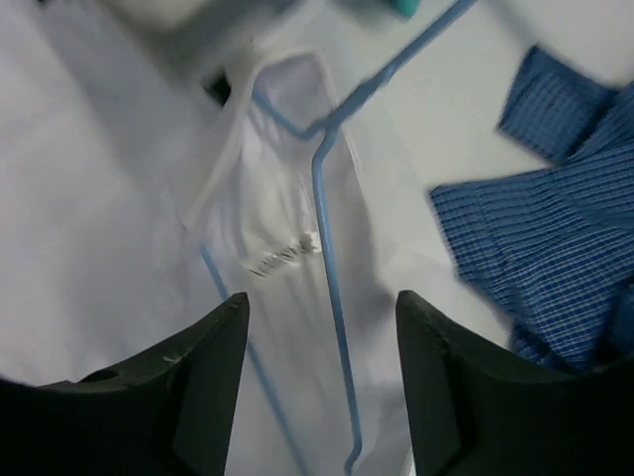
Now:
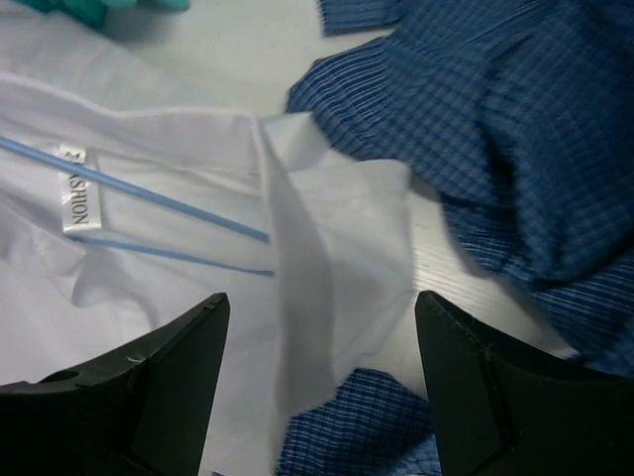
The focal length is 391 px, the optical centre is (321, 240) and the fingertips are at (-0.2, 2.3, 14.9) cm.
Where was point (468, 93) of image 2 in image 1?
[613, 269]
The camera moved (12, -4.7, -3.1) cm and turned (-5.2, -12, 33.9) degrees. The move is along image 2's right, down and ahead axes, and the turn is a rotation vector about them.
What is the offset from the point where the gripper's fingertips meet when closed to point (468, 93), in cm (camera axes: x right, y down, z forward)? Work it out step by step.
In image 1: (613, 269)
Lens distortion: small
Corrected for the turn = (613, 269) rotated by (5.2, 12, -33.9) degrees = (714, 4)
Shift in x = 714 - 468 = 246 px
Pixels from centre = 714 - 321 = 393 px
Depth = (focal length * move right - pixels from centre * move ahead) / shift = (391 * 12 - 393 * (-3.1)) / 246 = (4692 - (-1218.3)) / 246 = 5910.3 / 246 = 24.0 cm
Right of the camera = (x - centre x) * depth / focal length = (468 - 321) * 24.0 / 391 = 9.0 cm
Down from the camera = (y - centre y) * depth / focal length = (93 - 240) * 24.0 / 391 = -9.0 cm
Offset = (right, down, depth) - fingertips = (9.0, -9.0, 24.0) - (-0.2, 2.3, 14.9) = (9.2, -11.3, 9.1) cm
Between the fingers? no
